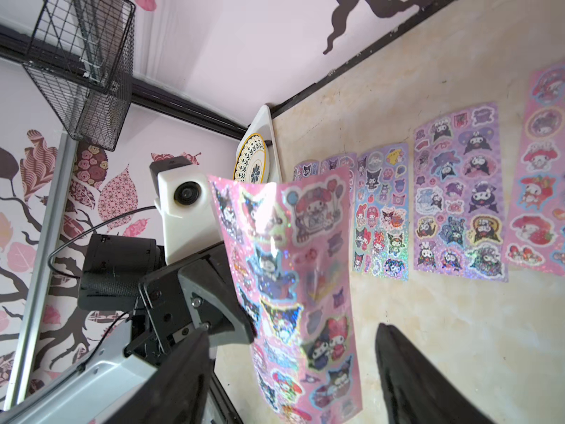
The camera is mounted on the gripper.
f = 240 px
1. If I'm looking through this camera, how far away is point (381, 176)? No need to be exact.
Roughly 13 in.
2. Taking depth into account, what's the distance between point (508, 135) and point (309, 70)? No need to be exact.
Roughly 16 in.
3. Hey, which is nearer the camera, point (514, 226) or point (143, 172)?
Point (514, 226).
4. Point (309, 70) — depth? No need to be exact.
Roughly 20 in.
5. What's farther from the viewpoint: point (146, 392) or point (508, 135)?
Point (508, 135).
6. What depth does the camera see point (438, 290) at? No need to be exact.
Roughly 10 in.
